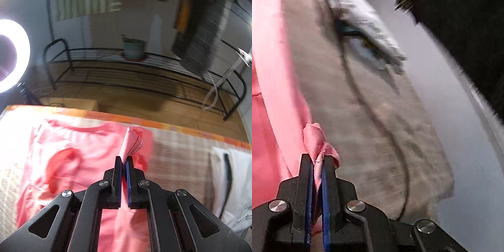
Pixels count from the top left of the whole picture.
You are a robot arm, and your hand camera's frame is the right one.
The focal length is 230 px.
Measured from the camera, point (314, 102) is 0.262 meters away.
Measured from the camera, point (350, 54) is 0.439 meters away.
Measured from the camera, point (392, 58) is 0.570 meters away.
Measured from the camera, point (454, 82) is 1.147 meters away.
